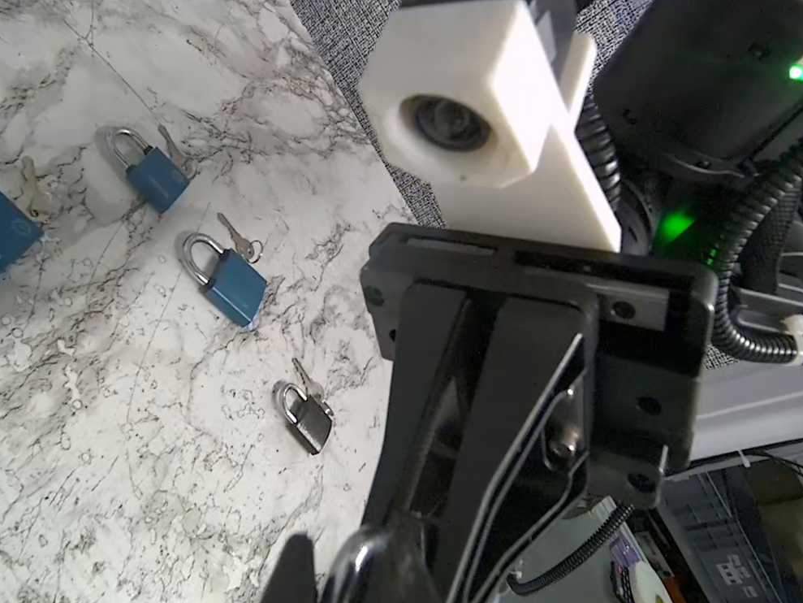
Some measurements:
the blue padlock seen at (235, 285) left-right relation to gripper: left
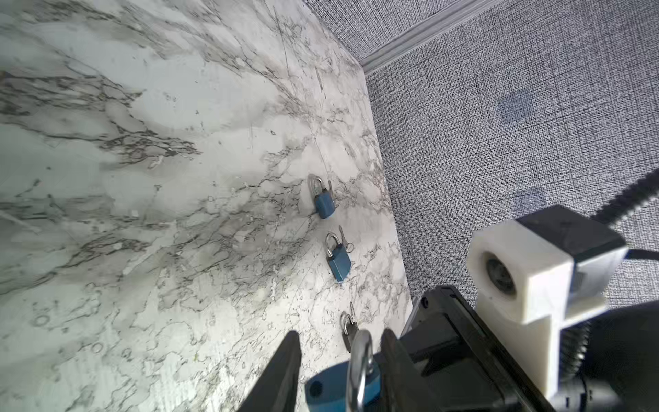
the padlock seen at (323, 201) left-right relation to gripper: left
